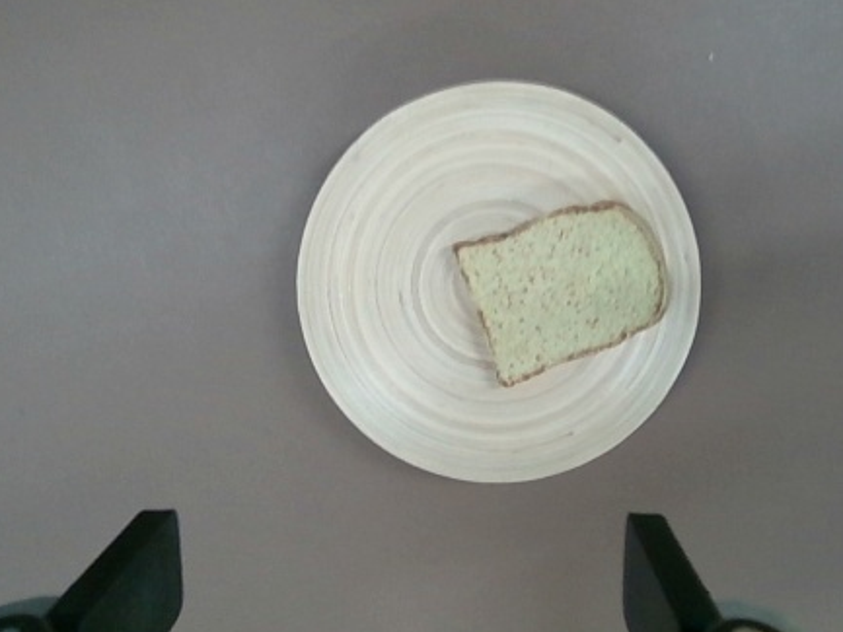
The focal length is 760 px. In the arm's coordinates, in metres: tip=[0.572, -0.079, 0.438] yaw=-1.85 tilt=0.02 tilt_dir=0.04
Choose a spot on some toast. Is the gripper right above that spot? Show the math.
Toast: pixel (565, 290)
Spot straight below the gripper: (441, 312)
Gap right in the image ≈ 0.095 m
Gap up in the image ≈ 0.018 m
Image right, in the arm's axes = (cos(yaw), sin(yaw)) = (cos(-1.85), sin(-1.85)) = (-0.276, -0.961)
Image up, in the arm's axes = (-sin(yaw), cos(yaw)) = (0.961, -0.276)
Move = gap right × image right + gap up × image up = 0.095 × (-0.276, -0.961) + 0.018 × (0.961, -0.276) = (-0.009, -0.096) m
Goal = tip + move = (0.572, -0.079) + (-0.009, -0.096) = (0.563, -0.175) m
Distance to move = √((-0.009)² + (-0.096)²) = 0.096 m
Lined up (within 0.02 m)? 0.096 ≥ 0.02, so no
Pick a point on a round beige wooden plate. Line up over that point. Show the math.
Round beige wooden plate: pixel (407, 325)
Spot straight below the gripper: (441, 312)
Gap right in the image ≈ -0.027 m
Gap up in the image ≈ -0.010 m
Image right, in the arm's axes = (cos(yaw), sin(yaw)) = (cos(-1.85), sin(-1.85)) = (-0.276, -0.961)
Image up, in the arm's axes = (-sin(yaw), cos(yaw)) = (0.961, -0.276)
Move = gap right × image right + gap up × image up = -0.027 × (-0.276, -0.961) + (-0.010) × (0.961, -0.276) = (-0.002, 0.029) m
Goal = tip + move = (0.572, -0.079) + (-0.002, 0.029) = (0.570, -0.050) m
Distance to move = √((-0.002)² + 0.029²) = 0.029 m
Already lined up (within 0.02 m)? 0.029 ≥ 0.02, so no
